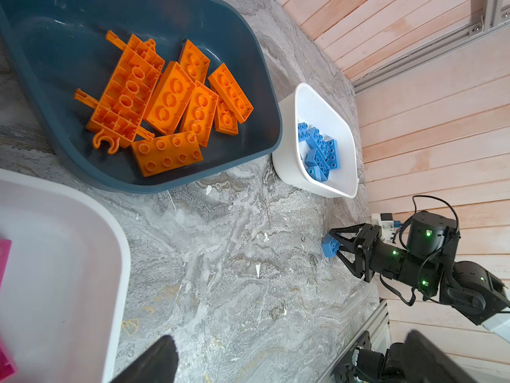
- If a curtain were drawn across the photo starting from the left edge, would the orange brick at 163,153 be hidden before the centre is?
- yes
- Treating the picture as a map oriented with north at the top, which is further south: the stray blue brick at 331,244 or the orange brick at 163,153?
- the stray blue brick
- Sweeping upward from the bottom border of the picture, would the orange brick at 163,153 be reached after the stray blue brick at 331,244?
- yes
